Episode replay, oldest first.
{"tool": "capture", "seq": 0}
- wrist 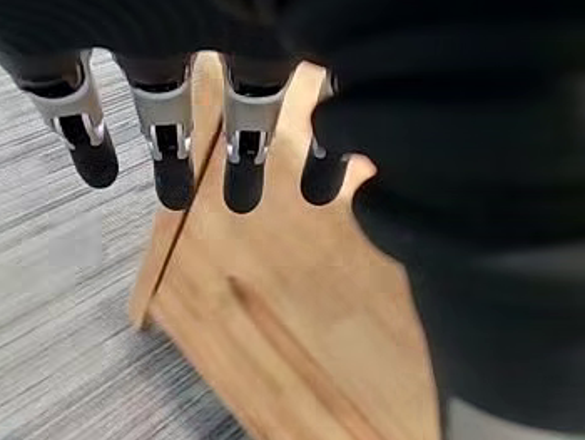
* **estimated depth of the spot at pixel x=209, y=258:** 46 cm
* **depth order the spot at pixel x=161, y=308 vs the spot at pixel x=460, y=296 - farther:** The spot at pixel x=161, y=308
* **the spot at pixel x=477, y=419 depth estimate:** 8 cm
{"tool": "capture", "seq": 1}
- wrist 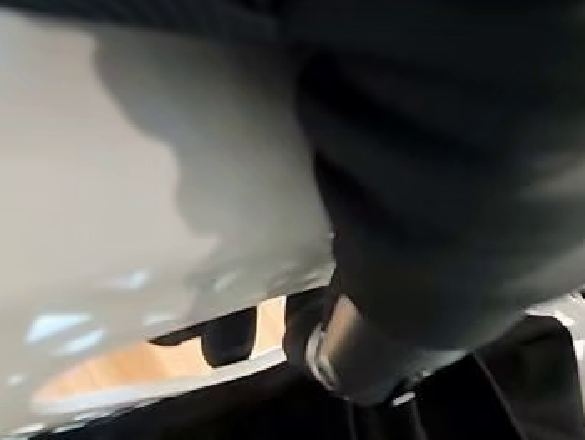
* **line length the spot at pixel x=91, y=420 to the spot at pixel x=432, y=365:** 9 cm
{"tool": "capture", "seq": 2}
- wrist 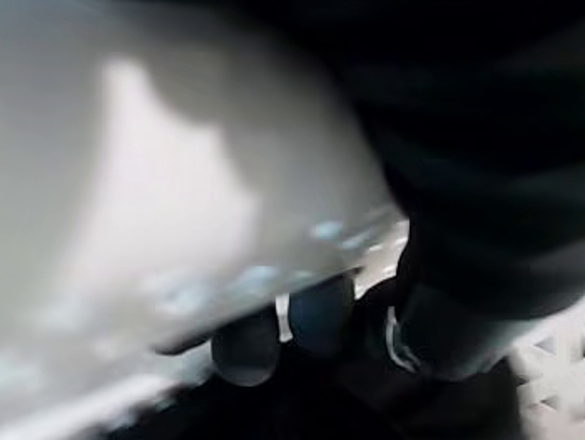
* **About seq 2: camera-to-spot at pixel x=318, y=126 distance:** 8 cm
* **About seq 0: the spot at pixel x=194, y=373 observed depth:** 61 cm
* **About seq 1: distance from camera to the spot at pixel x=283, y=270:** 8 cm
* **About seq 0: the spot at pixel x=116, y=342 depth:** 60 cm
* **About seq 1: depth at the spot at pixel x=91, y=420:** 13 cm
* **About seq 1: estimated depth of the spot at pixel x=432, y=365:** 9 cm
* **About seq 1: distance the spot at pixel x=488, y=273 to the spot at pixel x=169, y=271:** 4 cm
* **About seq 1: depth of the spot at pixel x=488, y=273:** 6 cm
